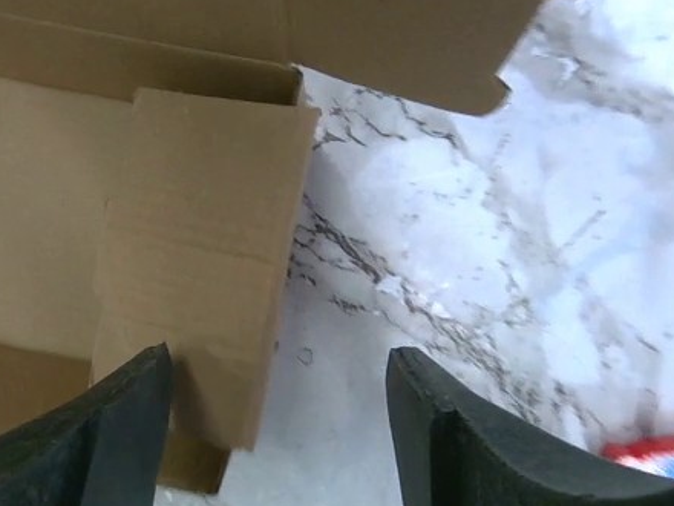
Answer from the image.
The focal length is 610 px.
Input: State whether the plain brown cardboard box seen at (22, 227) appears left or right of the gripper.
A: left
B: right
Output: A
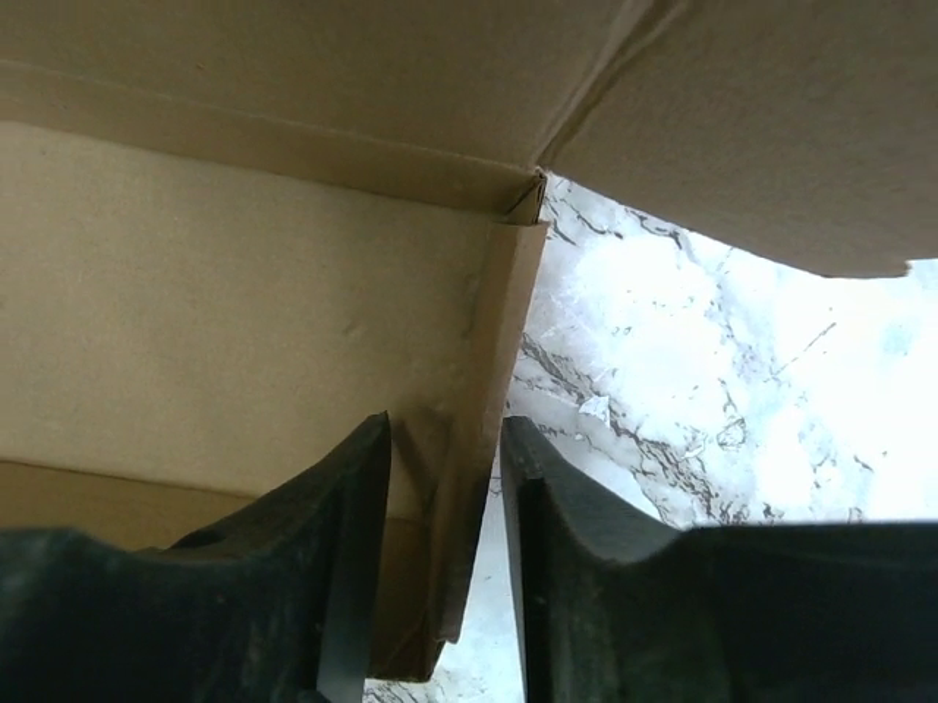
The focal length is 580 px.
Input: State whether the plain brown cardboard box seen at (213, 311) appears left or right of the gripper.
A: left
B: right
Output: A
